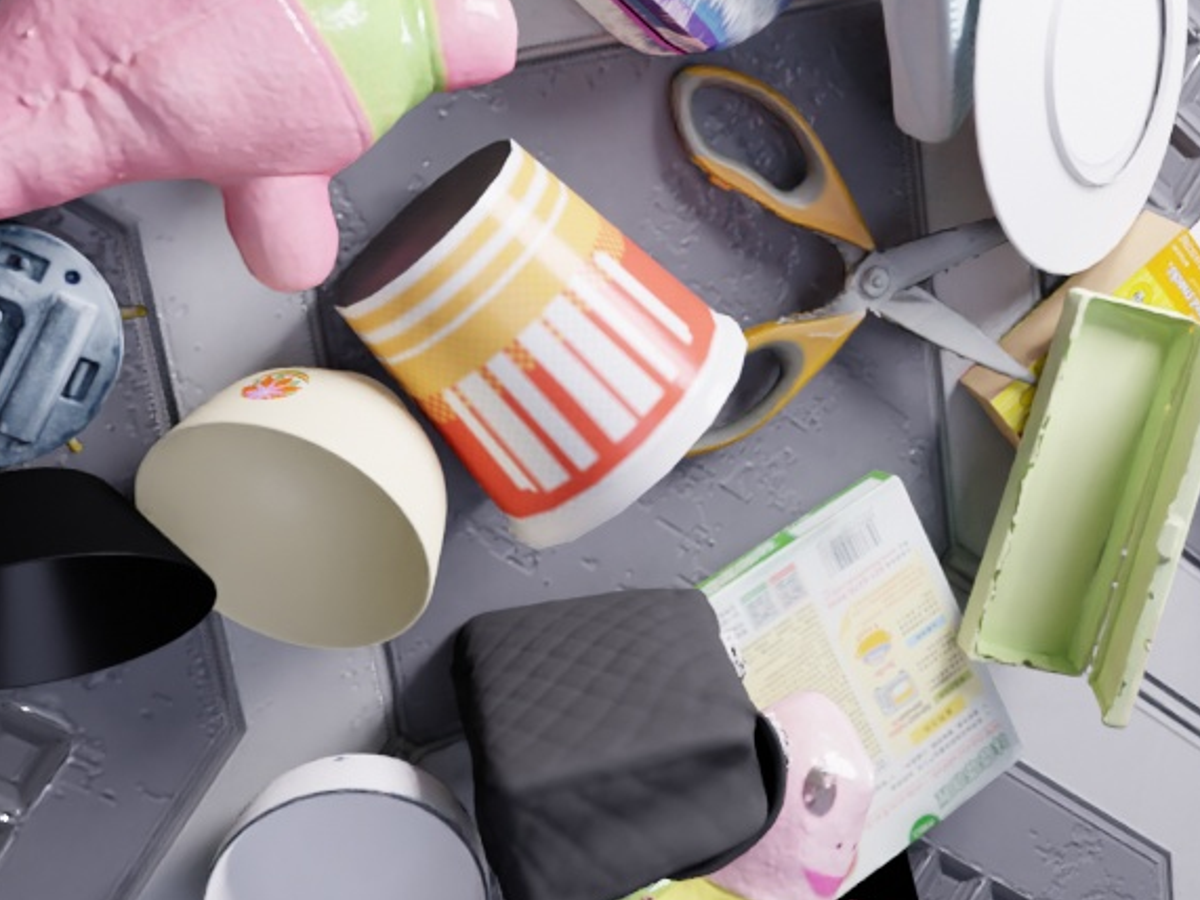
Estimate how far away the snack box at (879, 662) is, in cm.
92.1
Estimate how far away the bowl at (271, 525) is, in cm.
75.2
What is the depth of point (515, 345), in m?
0.709
